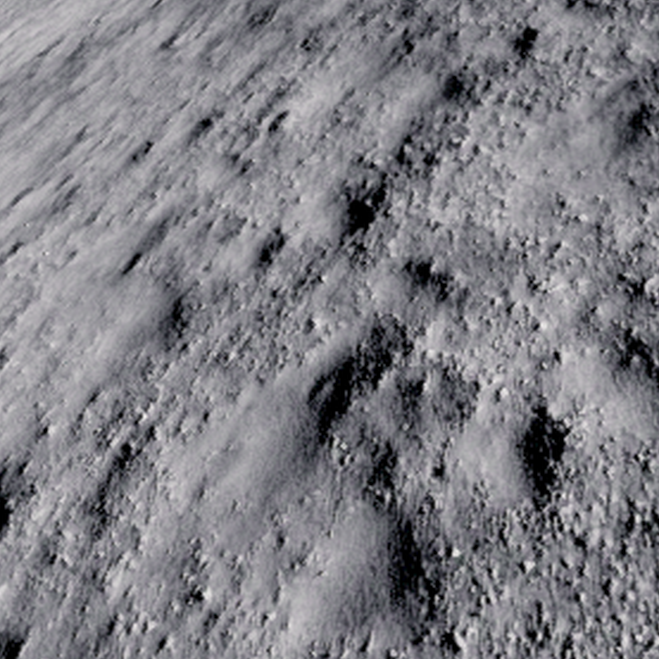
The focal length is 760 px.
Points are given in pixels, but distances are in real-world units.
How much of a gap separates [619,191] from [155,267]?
5298 mm

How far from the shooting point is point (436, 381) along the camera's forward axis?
6.17m

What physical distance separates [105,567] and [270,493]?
53.1 inches

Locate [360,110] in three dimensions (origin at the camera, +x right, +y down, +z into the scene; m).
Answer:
(0.39, -2.81, 9.60)

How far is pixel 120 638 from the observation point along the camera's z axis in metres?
6.17

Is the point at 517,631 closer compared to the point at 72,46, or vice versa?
the point at 517,631

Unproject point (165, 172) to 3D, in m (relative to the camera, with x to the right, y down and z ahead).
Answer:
(-2.13, -2.18, 10.80)

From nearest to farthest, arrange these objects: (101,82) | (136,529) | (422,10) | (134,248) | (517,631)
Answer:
(517,631)
(136,529)
(134,248)
(422,10)
(101,82)

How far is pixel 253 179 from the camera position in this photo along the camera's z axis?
962cm

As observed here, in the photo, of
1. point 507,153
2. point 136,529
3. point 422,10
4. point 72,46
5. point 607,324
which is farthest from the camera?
point 72,46

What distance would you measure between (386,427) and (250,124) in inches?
235

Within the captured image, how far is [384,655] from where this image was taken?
5056mm

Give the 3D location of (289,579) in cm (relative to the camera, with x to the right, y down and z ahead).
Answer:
(-20, 164, 575)

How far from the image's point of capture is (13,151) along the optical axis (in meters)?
13.8

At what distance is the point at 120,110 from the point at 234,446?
26.7 ft

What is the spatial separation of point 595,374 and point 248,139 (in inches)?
255

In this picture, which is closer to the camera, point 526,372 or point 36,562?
point 526,372

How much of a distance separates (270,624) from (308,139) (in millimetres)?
5934

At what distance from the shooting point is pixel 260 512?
624cm

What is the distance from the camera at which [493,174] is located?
7505 mm

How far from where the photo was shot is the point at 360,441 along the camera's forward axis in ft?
20.3

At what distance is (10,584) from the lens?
706cm

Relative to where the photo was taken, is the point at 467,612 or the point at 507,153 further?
the point at 507,153
